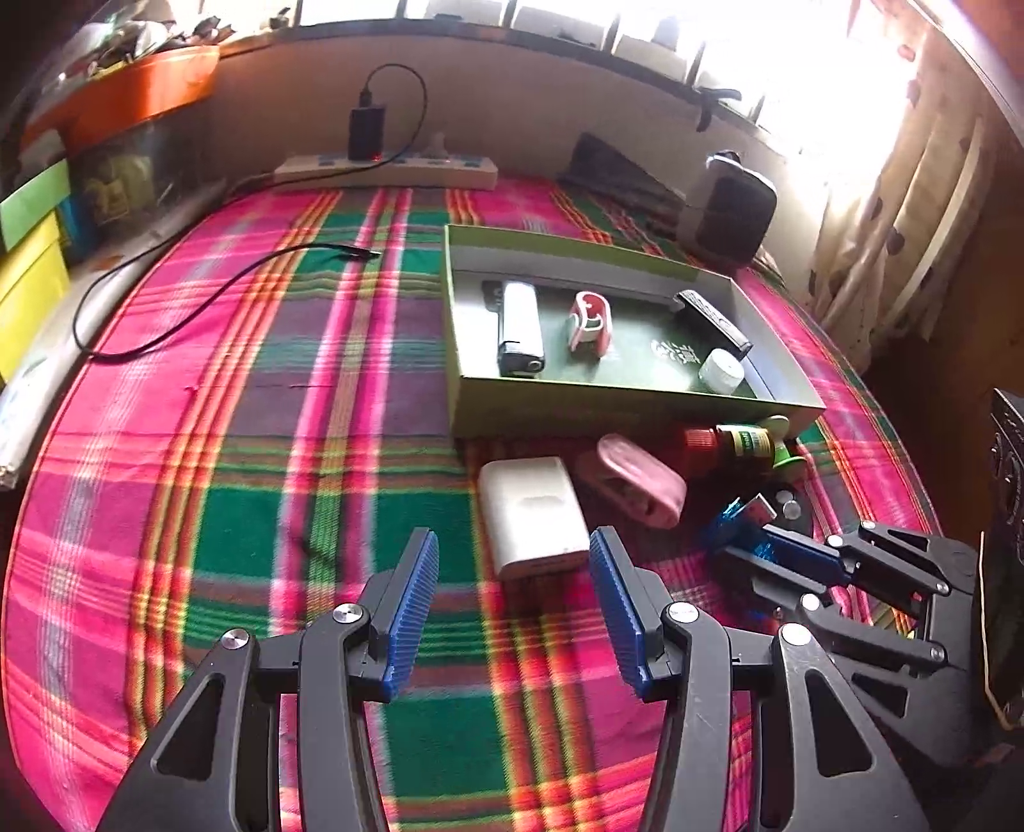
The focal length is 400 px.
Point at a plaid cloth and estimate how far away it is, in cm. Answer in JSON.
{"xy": [289, 420], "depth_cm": 15.6}
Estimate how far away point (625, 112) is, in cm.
39.7
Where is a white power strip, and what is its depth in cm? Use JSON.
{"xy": [410, 171], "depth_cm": 34.8}
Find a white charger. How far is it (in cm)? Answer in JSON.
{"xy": [535, 521], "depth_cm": 13.2}
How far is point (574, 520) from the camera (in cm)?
13.5
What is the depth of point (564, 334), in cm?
22.8
